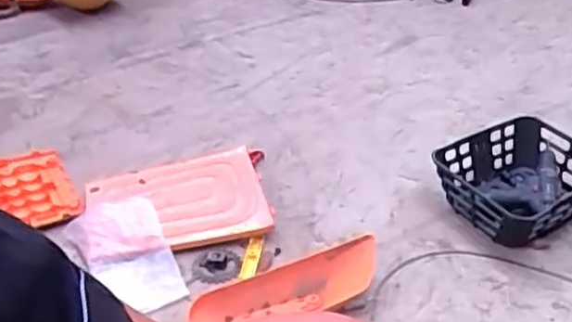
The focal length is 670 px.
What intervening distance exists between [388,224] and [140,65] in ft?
2.926

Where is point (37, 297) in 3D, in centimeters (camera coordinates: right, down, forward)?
(-11.3, 6.2, 33.1)

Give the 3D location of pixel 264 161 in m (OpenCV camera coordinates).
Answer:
(-0.046, -0.001, 1.539)

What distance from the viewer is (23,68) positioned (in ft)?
6.189

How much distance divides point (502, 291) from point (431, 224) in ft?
0.711

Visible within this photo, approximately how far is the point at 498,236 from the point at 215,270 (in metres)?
0.564

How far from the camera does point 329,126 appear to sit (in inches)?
64.53

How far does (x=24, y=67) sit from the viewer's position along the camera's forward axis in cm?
189.4

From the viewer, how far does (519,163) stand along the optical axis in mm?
1500

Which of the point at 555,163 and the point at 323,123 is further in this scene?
the point at 323,123

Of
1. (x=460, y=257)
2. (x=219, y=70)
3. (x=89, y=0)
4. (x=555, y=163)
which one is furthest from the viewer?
(x=89, y=0)

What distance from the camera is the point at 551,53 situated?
203.8 centimetres

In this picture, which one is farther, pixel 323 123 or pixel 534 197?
pixel 323 123

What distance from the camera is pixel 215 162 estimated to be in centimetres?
146.6

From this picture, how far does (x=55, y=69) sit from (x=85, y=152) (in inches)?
13.74

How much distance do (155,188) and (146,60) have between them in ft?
2.162

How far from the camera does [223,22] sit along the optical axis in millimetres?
2084

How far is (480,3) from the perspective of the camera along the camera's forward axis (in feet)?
7.985

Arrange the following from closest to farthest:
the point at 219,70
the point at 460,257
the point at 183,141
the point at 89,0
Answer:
1. the point at 460,257
2. the point at 183,141
3. the point at 219,70
4. the point at 89,0

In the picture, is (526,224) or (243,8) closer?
(526,224)

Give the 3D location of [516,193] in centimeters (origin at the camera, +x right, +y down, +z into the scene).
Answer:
(49.8, 7.1, 141.1)

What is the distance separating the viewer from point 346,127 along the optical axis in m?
1.671

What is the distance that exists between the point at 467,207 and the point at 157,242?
61.5cm
